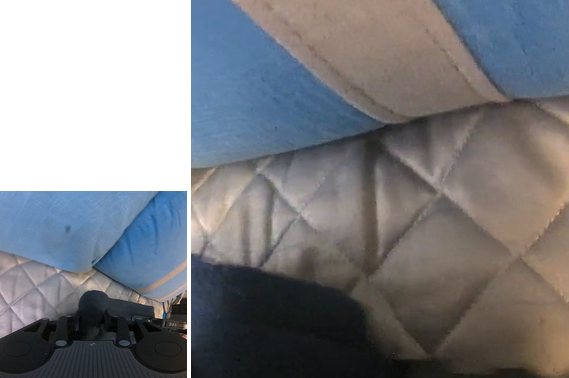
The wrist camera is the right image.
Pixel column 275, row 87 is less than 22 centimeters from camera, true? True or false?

True

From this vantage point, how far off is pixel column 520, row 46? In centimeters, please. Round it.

10 centimeters

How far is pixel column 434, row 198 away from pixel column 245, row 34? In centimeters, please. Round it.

8 centimeters

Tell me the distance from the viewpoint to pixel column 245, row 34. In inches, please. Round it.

4 inches

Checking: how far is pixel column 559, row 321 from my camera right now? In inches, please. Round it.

4 inches

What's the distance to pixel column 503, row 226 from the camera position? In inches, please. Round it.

5 inches

